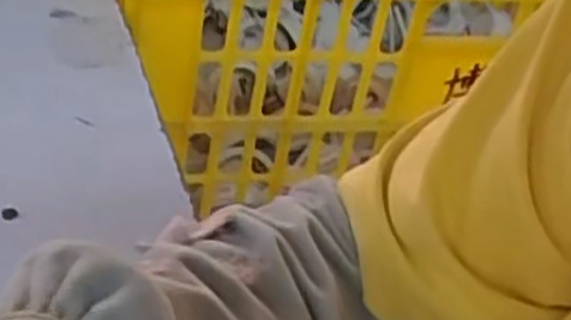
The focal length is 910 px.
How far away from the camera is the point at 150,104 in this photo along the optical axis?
53.7 centimetres

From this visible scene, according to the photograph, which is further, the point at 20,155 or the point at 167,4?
the point at 167,4

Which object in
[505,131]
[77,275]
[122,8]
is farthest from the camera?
[122,8]

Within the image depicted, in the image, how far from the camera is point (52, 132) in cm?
51.0

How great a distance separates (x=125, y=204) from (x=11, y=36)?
0.539 feet

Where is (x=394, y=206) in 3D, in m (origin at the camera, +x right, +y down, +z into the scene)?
(0.040, 0.017, 0.342)

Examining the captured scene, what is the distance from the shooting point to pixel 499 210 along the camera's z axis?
0.955ft

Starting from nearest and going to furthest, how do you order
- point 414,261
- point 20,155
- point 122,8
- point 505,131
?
1. point 505,131
2. point 414,261
3. point 20,155
4. point 122,8

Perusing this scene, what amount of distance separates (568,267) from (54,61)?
36.1cm

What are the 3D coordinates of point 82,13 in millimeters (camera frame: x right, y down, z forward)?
(-137, -99, 605)

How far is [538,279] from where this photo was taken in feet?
0.995

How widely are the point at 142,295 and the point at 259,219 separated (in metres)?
0.108

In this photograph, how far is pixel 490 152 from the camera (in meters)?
0.302

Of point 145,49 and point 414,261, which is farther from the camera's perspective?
point 145,49

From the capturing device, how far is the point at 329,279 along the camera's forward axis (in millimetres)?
339

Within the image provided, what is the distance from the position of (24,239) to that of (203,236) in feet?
0.458

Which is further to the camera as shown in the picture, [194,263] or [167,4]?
[167,4]

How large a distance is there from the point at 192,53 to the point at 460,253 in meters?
0.412

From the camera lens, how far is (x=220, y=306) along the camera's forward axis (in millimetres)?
298

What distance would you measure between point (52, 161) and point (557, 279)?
29.7 cm

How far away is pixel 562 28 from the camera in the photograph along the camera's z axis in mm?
285

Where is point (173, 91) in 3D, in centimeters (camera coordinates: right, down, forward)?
(-9.1, -5.6, 73.6)

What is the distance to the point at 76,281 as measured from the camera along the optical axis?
25.4cm
